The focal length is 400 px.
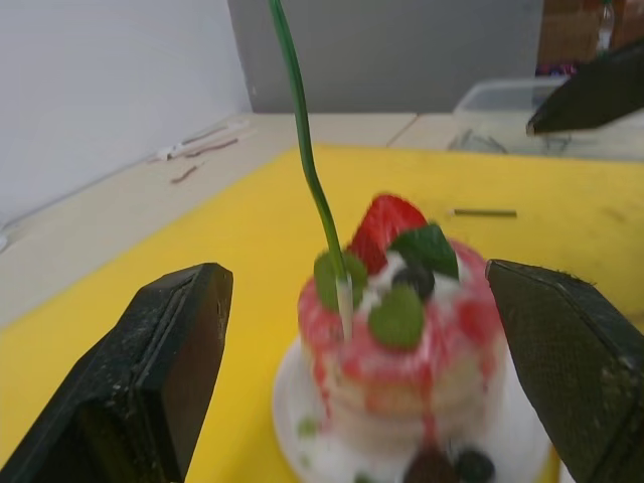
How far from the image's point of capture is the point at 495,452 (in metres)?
0.15

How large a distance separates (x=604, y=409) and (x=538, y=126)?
13.8 cm

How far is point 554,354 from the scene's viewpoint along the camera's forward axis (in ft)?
0.24

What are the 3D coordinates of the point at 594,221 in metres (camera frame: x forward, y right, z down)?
(0.295, 0.204, -0.012)

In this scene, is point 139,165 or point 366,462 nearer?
point 366,462

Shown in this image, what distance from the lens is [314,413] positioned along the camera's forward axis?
0.564 feet

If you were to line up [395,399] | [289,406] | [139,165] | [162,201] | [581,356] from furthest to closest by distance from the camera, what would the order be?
[139,165] → [162,201] → [289,406] → [395,399] → [581,356]

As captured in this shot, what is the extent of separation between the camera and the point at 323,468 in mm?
156

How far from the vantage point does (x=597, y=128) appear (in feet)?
0.56

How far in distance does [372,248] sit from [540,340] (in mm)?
79

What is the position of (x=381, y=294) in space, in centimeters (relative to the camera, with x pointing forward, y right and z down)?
(13.6, 2.0, 1.9)

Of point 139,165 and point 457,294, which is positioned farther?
point 139,165

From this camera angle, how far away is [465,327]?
131 millimetres

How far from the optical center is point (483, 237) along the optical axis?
0.30 meters

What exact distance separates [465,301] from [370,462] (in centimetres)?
7.3

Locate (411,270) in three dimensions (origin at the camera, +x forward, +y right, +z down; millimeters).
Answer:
(138, 31, 11)

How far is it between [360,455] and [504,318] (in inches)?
3.69

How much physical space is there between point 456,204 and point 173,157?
1.647 ft

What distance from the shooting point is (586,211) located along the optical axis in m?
0.31

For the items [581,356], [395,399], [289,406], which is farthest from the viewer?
[289,406]

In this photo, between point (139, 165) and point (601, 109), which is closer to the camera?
point (601, 109)

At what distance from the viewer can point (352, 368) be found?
0.13 m

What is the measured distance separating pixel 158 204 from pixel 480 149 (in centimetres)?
39.6
